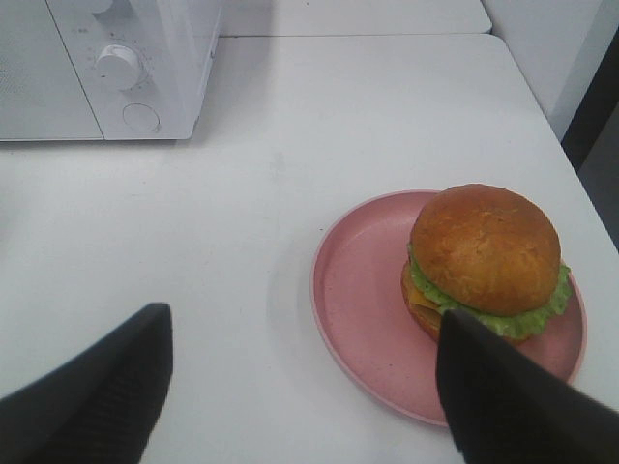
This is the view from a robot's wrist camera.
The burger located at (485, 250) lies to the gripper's right.
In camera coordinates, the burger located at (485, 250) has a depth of 32 centimetres.
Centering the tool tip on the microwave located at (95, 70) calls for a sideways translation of 19 centimetres to the left.
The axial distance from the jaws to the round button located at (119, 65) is 35 centimetres.
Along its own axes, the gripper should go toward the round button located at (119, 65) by 16 centimetres to the left and 4 centimetres up.
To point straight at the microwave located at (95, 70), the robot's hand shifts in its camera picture up.
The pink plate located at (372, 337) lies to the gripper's right.
